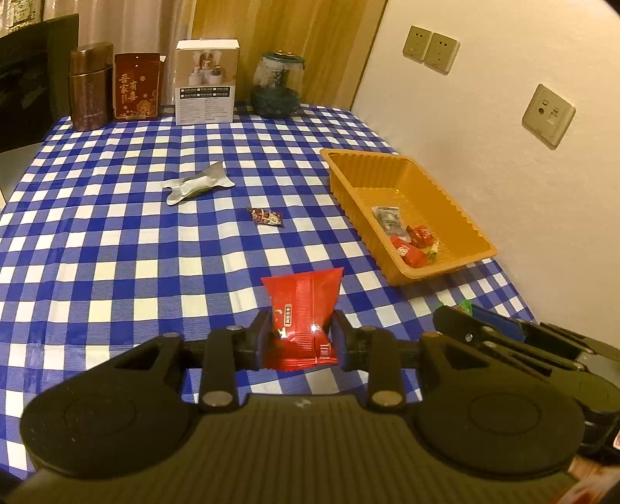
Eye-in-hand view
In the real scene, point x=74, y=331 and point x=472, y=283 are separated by 0.55 meters, point to point.
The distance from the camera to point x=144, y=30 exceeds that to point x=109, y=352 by 0.75 meters.
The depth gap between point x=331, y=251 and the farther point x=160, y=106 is 0.18 meters.
